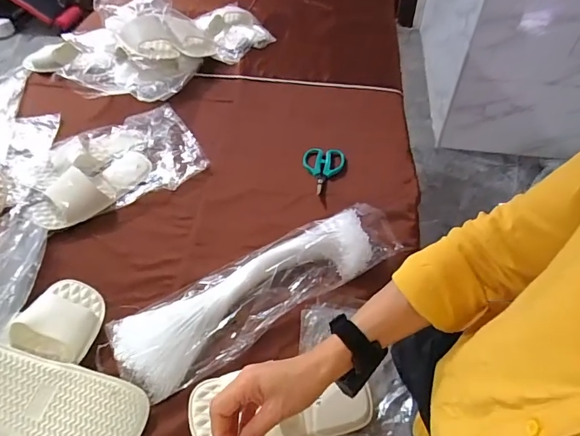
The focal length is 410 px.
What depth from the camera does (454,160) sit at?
1.950 metres

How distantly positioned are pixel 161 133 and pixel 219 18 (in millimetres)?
484

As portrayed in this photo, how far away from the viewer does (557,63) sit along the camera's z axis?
163.6 cm

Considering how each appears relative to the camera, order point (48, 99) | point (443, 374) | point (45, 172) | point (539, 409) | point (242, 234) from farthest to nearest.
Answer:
point (48, 99) → point (45, 172) → point (242, 234) → point (443, 374) → point (539, 409)

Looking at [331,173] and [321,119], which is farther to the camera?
[321,119]

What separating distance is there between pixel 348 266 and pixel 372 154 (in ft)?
1.067

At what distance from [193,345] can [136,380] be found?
0.086m

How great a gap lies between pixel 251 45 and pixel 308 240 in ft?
2.385

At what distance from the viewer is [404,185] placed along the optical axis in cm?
81.6

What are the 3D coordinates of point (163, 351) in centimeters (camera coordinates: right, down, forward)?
(-17.8, 18.8, 57.5)

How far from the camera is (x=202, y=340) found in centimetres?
59.4

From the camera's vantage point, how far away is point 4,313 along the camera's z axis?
59.6 cm

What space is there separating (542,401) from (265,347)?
0.397 metres

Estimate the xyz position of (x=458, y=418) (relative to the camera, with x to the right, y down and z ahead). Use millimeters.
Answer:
(145, 173, 354)

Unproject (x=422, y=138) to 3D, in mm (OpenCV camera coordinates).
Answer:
(657, -396, 2030)

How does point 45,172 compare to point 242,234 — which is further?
point 45,172

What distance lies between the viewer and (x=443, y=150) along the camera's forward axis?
1.963 metres

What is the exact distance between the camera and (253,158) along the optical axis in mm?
1076

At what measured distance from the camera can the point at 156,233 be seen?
0.746 metres

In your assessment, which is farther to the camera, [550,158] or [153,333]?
[550,158]

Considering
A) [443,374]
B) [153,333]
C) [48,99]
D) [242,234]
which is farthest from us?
[48,99]

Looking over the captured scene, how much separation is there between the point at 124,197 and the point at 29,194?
195 mm

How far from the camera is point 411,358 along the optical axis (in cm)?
50.3
